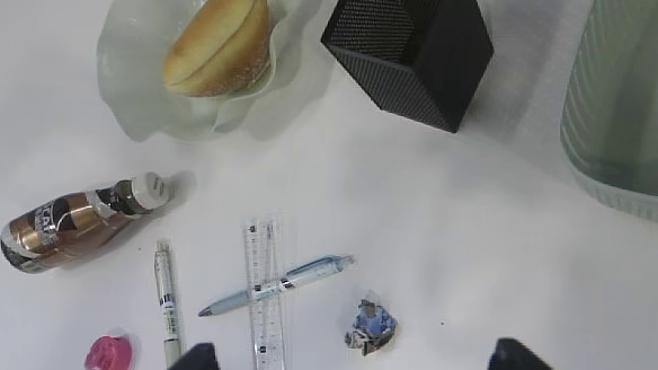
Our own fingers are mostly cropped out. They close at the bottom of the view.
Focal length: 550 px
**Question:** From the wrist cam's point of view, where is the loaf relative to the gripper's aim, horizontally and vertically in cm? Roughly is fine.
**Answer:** Move 10 cm to the left and 2 cm up to align with the loaf.

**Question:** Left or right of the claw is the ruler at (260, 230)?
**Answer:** The ruler? left.

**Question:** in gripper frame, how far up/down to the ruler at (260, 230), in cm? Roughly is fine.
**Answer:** For the arm to point straight at the ruler at (260, 230), its up/down shift in gripper coordinates is 12 cm down.

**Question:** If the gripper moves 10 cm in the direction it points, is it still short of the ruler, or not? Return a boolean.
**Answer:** true

